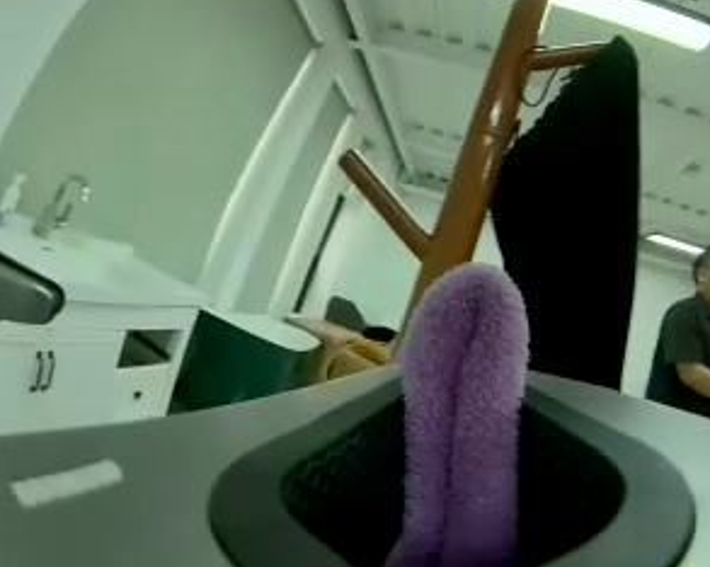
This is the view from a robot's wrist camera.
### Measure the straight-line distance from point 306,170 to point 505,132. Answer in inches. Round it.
117 inches

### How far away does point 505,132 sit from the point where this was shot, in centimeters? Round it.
22 centimeters

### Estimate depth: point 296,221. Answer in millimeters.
3218 millimeters

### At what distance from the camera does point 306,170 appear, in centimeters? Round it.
302 centimeters

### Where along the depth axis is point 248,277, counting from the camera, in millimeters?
2867 millimeters

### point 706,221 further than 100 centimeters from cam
Yes

